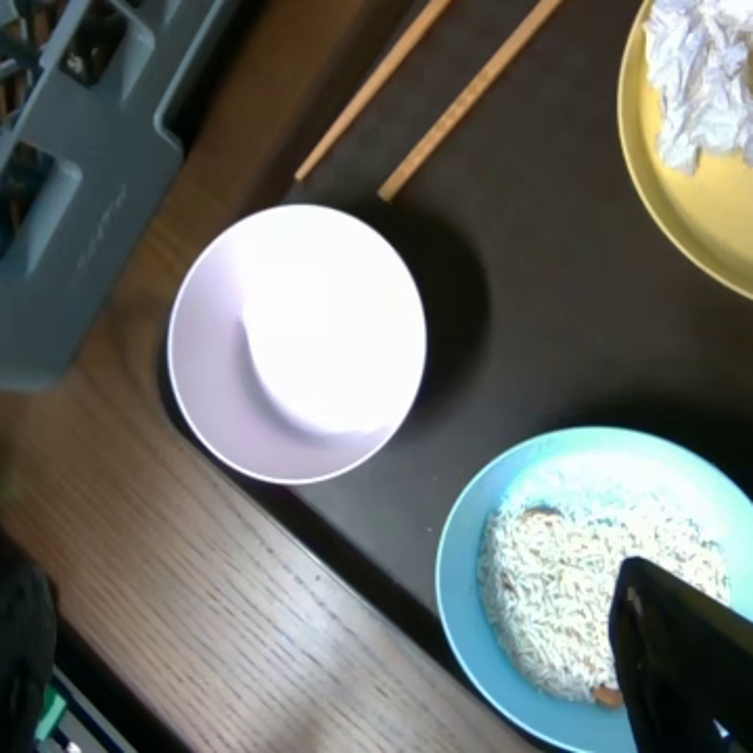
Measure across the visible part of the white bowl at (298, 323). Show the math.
Physical span ~ 12.1 cm
Opposite edges: (297, 206), (297, 482)
Span in the image = 482 - 206 = 276 px
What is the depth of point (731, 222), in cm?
27.4
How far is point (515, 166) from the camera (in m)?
0.308
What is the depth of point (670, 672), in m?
0.074
